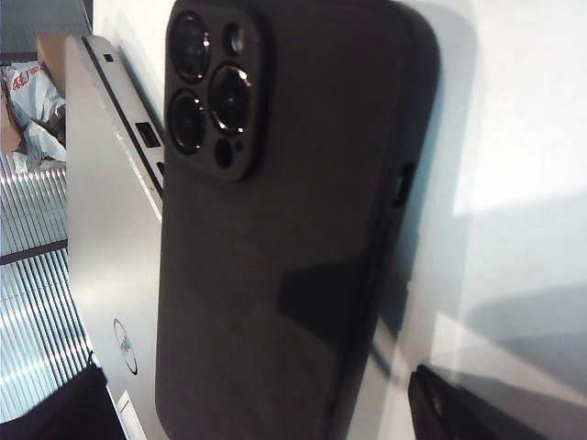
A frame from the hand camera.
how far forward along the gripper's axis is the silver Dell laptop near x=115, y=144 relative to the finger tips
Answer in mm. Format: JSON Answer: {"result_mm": 106}
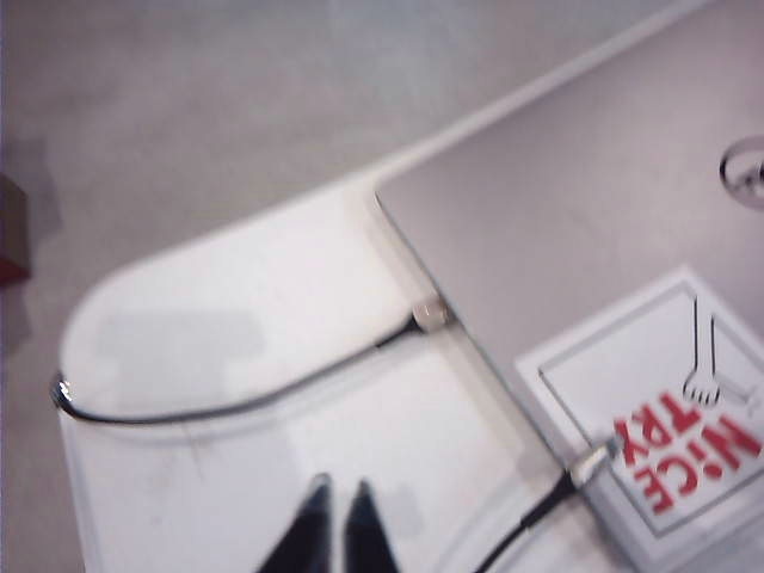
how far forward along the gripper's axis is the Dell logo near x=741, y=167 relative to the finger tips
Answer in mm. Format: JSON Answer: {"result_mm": 199}
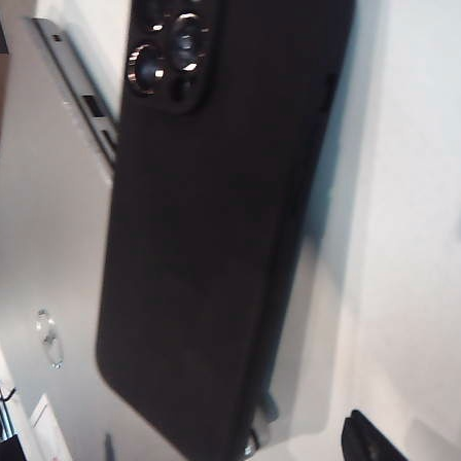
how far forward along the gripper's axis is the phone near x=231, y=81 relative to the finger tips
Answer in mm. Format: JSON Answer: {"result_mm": 78}
